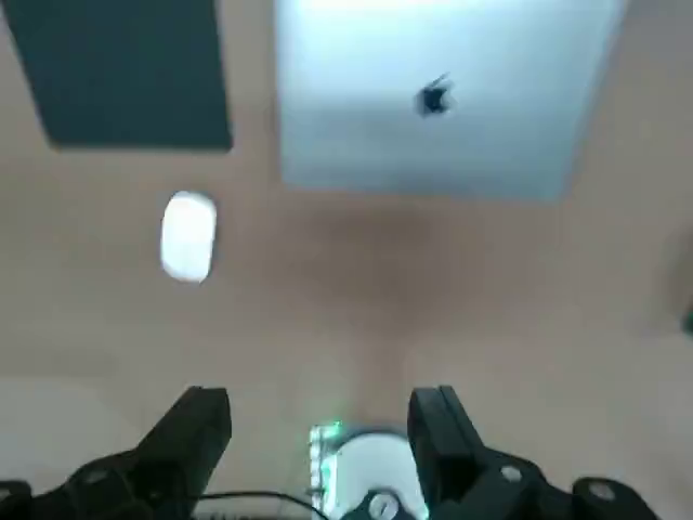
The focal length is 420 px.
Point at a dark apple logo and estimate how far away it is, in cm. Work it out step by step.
Position in the image: (431, 100)
Endpoints: (418, 94), (447, 94)
Size in pixels = 447 - 418 = 29 px
Physical size ~ 2.9 cm
Depth = focal length * physical size / size in pixels = 420 * 2.9 / 29 = 42.0 cm
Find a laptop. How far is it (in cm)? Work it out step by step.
Position in the image: (462, 98)
Endpoints: (278, 100), (593, 100)
Size in pixels = 593 - 278 = 315 px
Physical size ~ 31.2 cm
Depth = focal length * physical size / size in pixels = 420 * 31.2 / 315 = 41.6 cm
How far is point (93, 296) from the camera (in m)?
0.558
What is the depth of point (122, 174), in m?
0.475
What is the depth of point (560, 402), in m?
0.616
